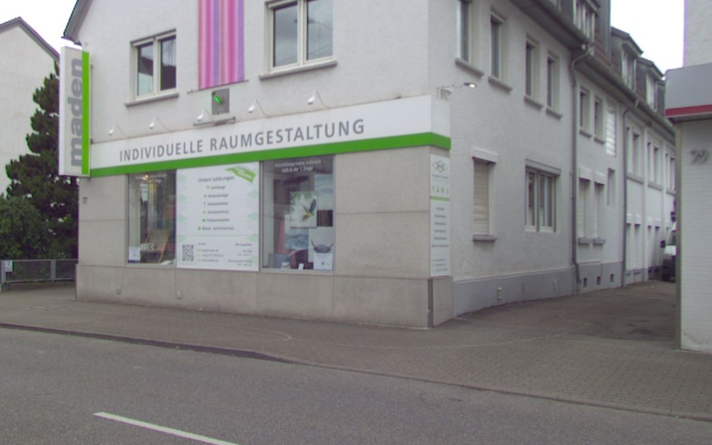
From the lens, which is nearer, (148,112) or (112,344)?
(112,344)

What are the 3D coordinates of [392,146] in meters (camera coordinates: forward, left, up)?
(11.66, -0.59, 1.27)

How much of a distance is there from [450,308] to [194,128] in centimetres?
662

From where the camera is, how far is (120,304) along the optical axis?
15.2 metres

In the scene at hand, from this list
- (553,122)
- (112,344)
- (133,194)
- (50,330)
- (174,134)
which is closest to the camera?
(112,344)

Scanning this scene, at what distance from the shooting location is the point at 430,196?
11.3 m

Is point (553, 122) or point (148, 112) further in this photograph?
point (553, 122)

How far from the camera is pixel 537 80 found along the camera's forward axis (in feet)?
55.1

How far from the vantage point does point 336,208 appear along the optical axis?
12294 mm

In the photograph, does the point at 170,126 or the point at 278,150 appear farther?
the point at 170,126

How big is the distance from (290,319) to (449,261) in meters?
3.12

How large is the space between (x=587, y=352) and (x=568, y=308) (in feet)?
17.7

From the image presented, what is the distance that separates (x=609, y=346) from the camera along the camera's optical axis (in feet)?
31.6

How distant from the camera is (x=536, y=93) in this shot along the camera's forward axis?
661 inches

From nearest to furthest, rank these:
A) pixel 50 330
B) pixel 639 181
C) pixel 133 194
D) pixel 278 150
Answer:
pixel 50 330
pixel 278 150
pixel 133 194
pixel 639 181

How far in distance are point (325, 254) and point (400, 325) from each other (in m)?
1.97

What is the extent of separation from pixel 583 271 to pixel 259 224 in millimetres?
10551

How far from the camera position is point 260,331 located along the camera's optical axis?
11.1 meters

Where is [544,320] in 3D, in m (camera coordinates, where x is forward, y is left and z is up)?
(12.03, -3.17, -1.63)

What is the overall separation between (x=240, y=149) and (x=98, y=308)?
501cm

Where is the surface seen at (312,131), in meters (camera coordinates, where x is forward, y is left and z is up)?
(12.49, 0.83, 1.66)

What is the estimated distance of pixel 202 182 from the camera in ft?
45.9

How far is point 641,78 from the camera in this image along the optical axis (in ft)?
97.7
